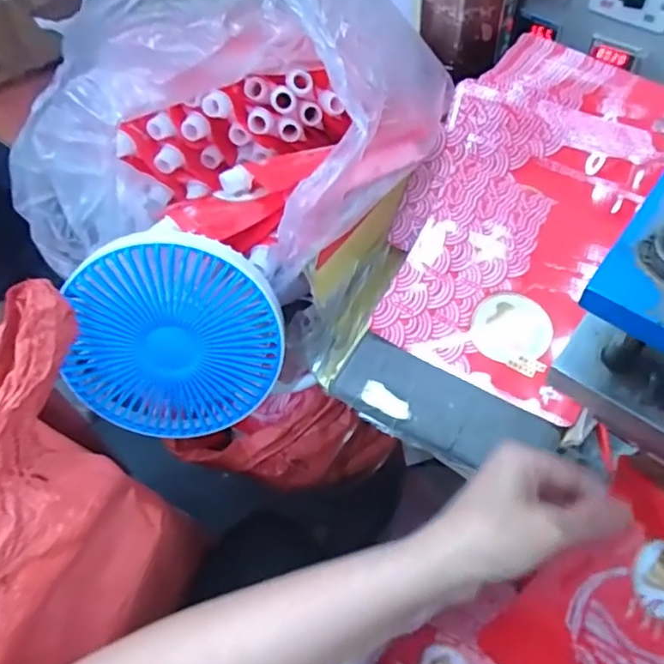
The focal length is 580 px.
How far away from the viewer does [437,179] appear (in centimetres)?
51.5

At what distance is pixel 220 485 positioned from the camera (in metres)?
1.226

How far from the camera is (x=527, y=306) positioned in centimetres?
46.4

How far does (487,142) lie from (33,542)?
46.0cm

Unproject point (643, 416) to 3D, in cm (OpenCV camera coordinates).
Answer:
(16.6, 4.5, 29.6)

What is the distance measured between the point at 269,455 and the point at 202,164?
1.117 feet

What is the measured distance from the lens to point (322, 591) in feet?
1.019

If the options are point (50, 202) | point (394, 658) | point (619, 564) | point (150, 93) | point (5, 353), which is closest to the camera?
point (619, 564)

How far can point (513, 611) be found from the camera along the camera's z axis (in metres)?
0.341

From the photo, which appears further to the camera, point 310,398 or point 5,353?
point 310,398

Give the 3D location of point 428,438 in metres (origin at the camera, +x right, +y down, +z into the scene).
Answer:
(0.073, 0.079, 0.429)

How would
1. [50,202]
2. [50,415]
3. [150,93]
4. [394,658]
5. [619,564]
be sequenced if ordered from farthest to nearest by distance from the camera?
[50,415]
[394,658]
[50,202]
[150,93]
[619,564]

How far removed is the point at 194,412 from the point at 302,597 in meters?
0.212

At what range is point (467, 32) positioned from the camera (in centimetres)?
52.6

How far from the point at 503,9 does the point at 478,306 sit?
28.0 centimetres

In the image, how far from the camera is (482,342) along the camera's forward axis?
460 millimetres

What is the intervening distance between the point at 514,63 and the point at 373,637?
1.587 ft

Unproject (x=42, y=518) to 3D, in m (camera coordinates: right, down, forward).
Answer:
(-0.184, 0.119, 0.392)

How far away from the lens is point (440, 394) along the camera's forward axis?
44.0cm

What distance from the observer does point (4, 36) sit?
761 mm

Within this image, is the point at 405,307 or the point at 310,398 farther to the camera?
the point at 310,398

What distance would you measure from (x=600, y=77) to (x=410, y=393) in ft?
1.097
